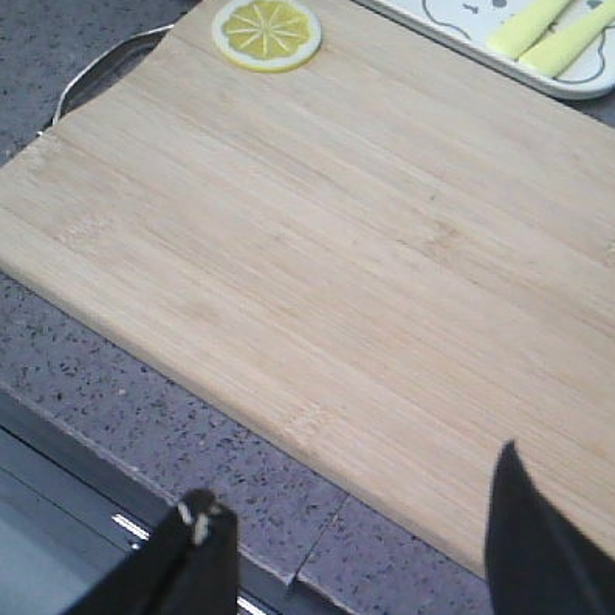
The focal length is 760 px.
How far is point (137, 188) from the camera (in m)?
0.352
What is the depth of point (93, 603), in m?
0.081
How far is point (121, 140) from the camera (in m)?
0.366
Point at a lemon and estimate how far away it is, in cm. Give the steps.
Position in the image: (265, 31)
Edge pixels: (213, 32), (319, 32)
Span in the image = 319 - 213 = 106 px
Real span ~ 5.7 cm
Depth = focal length * real span / span in the image = 760 * 5.7 / 106 = 40.9 cm
